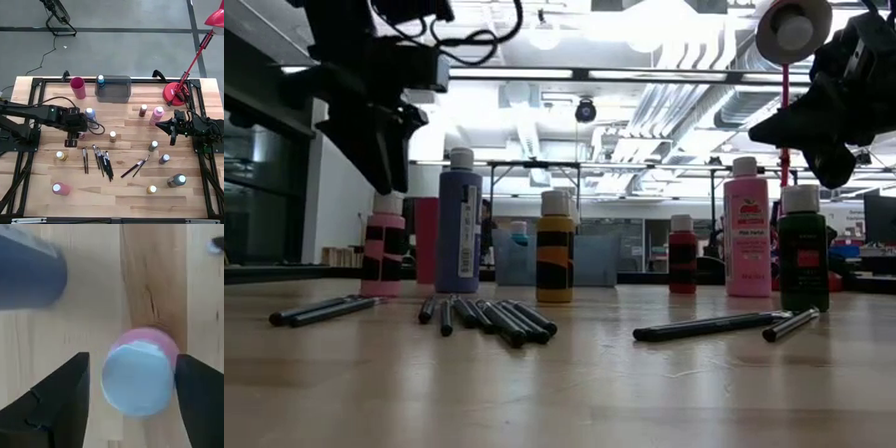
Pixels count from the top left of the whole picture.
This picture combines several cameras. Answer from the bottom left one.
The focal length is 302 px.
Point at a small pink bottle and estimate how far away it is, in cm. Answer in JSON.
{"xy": [139, 374], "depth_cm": 10.6}
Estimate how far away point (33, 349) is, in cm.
22.1
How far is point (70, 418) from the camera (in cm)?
7.5
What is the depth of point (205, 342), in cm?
19.9
